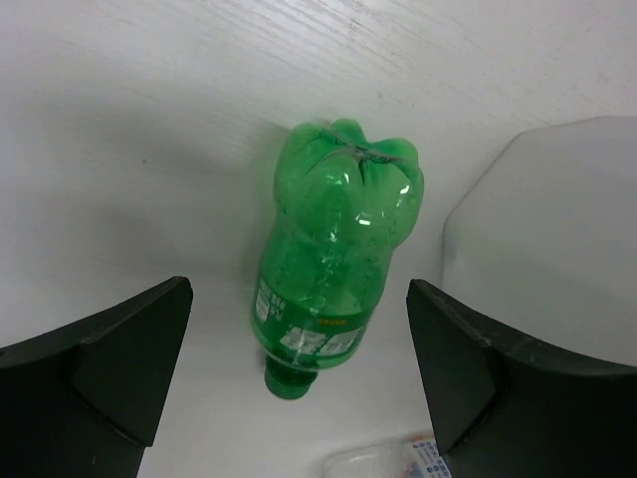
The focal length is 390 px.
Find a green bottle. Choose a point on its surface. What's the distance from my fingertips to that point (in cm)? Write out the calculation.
Where the fingertips would meet: pixel (296, 286), depth ≈ 14.9 cm
Green bottle: pixel (348, 191), depth ≈ 14.4 cm
Ahead = object depth − fingertip depth = 14.4 − 14.9 = -0.5 cm
Right of the fingertips ≈ 1.9 cm
Down from the fingertips ≈ -3.5 cm
Distance = √(ahead² + right² + down²) = √((-0.5)² + 1.9² + (-3.5)²) = 4.0 cm
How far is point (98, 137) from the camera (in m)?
0.17
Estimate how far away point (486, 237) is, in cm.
20.4
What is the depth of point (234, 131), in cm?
18.3
